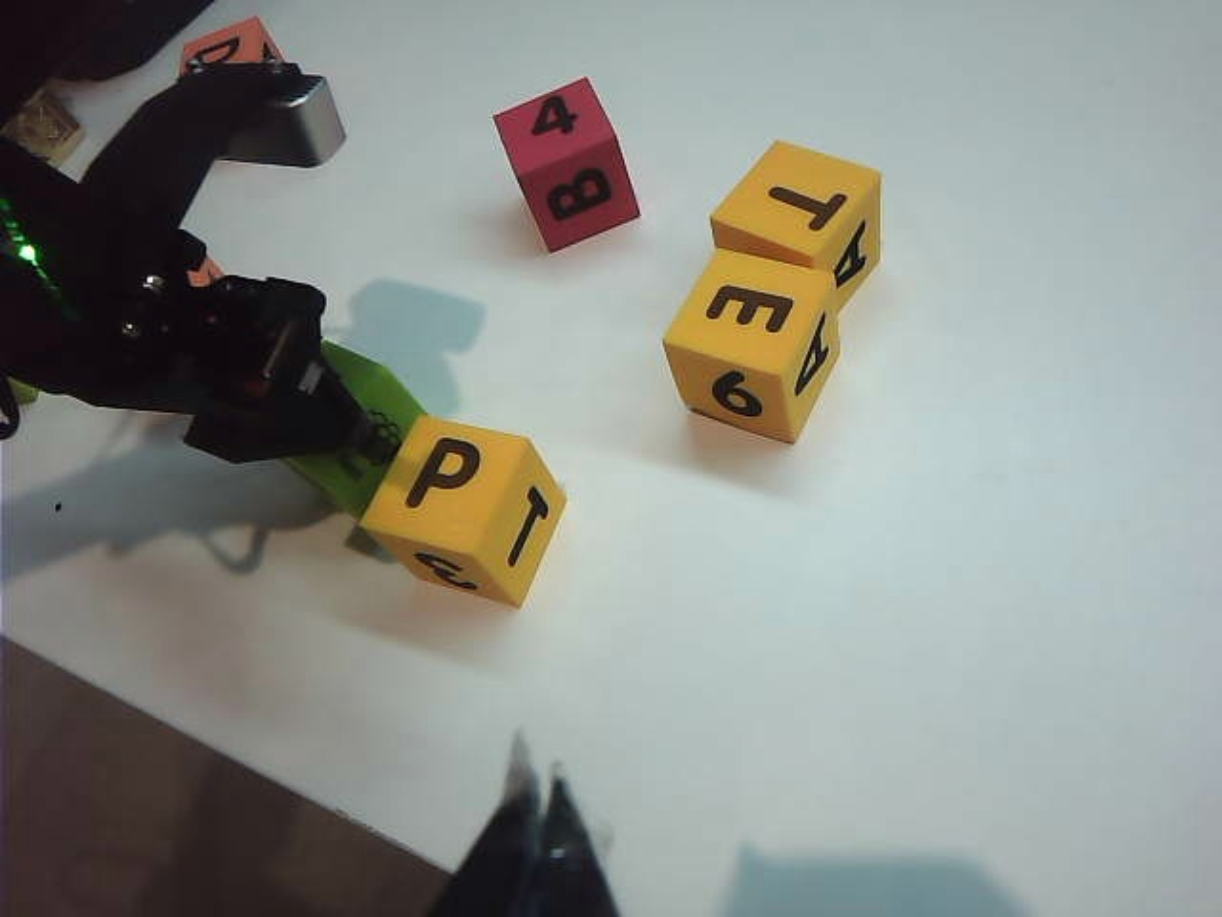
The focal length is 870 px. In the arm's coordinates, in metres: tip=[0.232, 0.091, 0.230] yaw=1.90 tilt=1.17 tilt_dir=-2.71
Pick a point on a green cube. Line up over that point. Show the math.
Green cube: at (346, 476)
Going straight down, the gripper lands: below the image
Gap right in the image ≈ -0.143 m
Gap up in the image ≈ 0.160 m
Image right, in the arm's axes = (cos(yaw), sin(yaw)) = (cos(1.90), sin(1.90)) = (-0.323, 0.946)
Image up, in the arm's axes = (-sin(yaw), cos(yaw)) = (-0.946, -0.323)
Move = gap right × image right + gap up × image up = -0.143 × (-0.323, 0.946) + 0.160 × (-0.946, -0.323) = (-0.105, -0.187) m
Goal = tip + move = (0.232, 0.091) + (-0.105, -0.187) = (0.127, -0.096) m
Distance to move = √((-0.105)² + (-0.187)²) = 0.214 m
Already lined up (within 0.02 m)? 0.214 ≥ 0.02, so no
